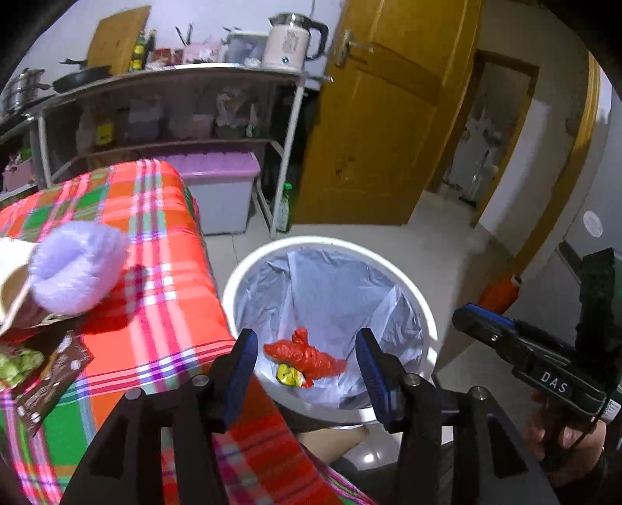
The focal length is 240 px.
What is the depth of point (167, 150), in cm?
84.4
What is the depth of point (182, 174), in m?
0.731
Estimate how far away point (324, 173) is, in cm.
103.5
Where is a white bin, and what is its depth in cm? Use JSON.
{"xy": [426, 311], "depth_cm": 26.9}
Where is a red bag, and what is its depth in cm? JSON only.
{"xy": [305, 356], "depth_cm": 35.9}
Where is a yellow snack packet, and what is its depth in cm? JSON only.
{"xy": [289, 375], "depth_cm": 36.4}
